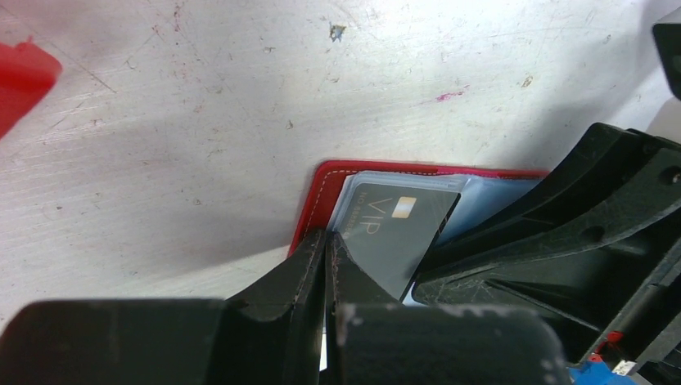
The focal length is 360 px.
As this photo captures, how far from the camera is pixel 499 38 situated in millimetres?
129

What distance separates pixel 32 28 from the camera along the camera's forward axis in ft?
0.240

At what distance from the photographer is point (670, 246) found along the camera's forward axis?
0.436 feet

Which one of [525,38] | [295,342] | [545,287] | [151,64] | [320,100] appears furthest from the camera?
[545,287]

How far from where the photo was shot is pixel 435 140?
0.149 metres

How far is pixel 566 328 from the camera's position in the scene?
0.537 ft

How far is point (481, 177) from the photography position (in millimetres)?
174

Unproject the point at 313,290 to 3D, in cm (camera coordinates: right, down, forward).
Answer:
(-0.7, 2.7, 9.6)

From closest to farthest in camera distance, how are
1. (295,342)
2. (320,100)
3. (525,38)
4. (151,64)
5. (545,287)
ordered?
(295,342), (151,64), (320,100), (525,38), (545,287)

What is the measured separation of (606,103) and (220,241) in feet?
0.677

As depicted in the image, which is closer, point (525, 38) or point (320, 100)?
point (320, 100)

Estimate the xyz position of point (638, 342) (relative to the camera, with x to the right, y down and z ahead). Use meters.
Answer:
(0.130, 0.065, 0.153)

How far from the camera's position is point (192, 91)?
95mm

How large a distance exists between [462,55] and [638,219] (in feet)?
0.298

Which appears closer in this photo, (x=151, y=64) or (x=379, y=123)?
(x=151, y=64)

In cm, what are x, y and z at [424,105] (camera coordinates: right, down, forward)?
(3.2, -3.3, 13.4)

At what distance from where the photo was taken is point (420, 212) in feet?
0.530

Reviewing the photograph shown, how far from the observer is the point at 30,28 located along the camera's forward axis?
73mm

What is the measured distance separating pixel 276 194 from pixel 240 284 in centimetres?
4.9

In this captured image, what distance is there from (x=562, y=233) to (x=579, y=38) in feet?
0.271

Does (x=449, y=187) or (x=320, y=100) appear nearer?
(x=320, y=100)

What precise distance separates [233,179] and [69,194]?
45 millimetres

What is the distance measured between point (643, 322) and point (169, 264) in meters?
0.198
